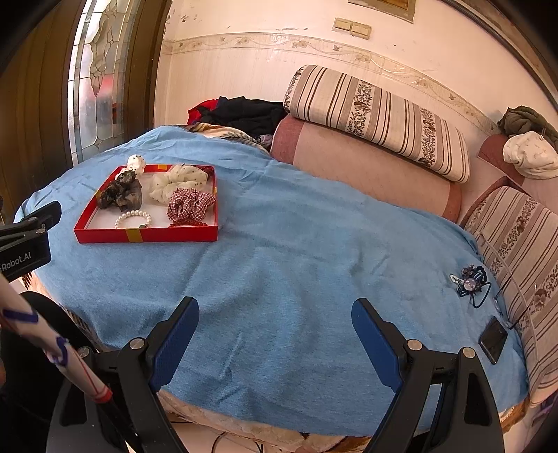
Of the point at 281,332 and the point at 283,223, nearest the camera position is the point at 281,332.
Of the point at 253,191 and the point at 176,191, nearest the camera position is the point at 176,191.
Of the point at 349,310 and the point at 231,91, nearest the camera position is the point at 349,310.
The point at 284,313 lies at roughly 26.3 centimetres from the camera.
